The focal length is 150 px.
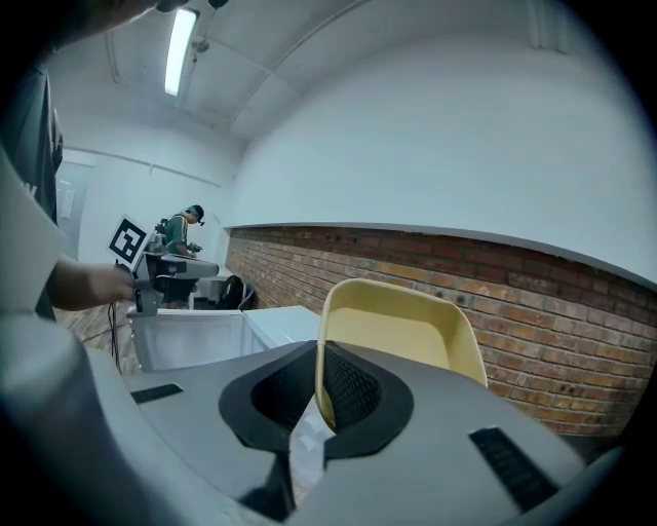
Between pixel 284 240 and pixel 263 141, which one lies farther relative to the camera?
pixel 263 141

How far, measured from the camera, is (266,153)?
156.9 centimetres

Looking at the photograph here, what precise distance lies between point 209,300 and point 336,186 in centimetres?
300.7

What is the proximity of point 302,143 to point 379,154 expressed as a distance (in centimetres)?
79.1

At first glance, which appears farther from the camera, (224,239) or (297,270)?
(224,239)

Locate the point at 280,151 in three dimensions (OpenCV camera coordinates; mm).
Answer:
(-471, -1114, 1319)

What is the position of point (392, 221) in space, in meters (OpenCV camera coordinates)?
(0.258, -0.167, 0.582)

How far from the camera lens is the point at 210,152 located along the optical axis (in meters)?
1.937

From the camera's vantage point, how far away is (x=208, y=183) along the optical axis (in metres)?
2.072

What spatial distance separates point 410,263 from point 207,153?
3.294m

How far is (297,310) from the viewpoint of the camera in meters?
0.645

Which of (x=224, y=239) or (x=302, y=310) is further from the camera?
(x=224, y=239)

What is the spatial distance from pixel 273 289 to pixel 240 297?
1.307 ft

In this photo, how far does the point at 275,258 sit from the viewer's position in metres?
1.342

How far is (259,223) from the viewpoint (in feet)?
4.471

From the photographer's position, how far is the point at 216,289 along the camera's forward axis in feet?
8.098

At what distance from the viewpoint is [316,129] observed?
0.990 metres

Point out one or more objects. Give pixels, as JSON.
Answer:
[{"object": "container", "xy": [401, 330]}]
